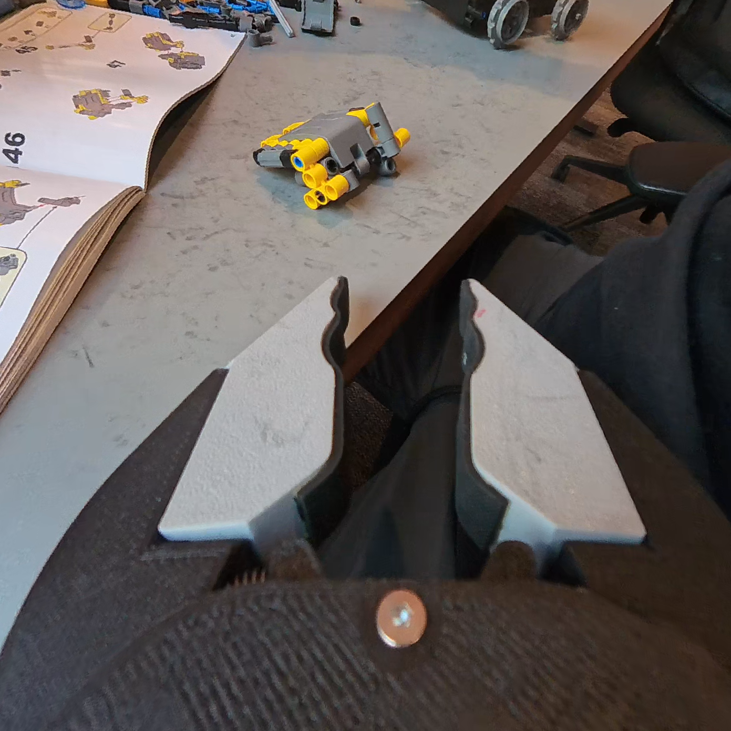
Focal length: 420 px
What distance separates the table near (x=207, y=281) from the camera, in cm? 16.3 cm
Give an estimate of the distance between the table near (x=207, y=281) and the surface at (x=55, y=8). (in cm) 25.6 cm
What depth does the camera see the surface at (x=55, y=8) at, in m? 0.263 m
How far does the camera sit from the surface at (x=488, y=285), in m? 0.313 m
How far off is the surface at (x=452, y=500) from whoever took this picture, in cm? 16.3 cm
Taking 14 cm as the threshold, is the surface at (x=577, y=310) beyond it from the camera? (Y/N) Y
